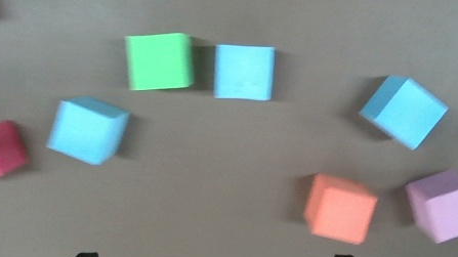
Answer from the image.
### If the light blue block @ (243, 67) were shoved straight away from the light blue cube @ (88, 127), which way would it slide in the camera's view, left or right?
Right

### Should I tell a person facing the camera to turn to their left from the light blue block @ (243, 67) to find the orange block @ (341, 205)?
Yes

### Suppose a robot must pull the purple block @ (446, 199), not push it, so it ends up further off-centre in the image. Which side of the purple block @ (446, 199) should the gripper hold, right or left?
Right

### If this photo were rotated 90 degrees clockwise, would the light blue cube @ (88, 127) be below or above the purple block @ (446, 199)?
Above

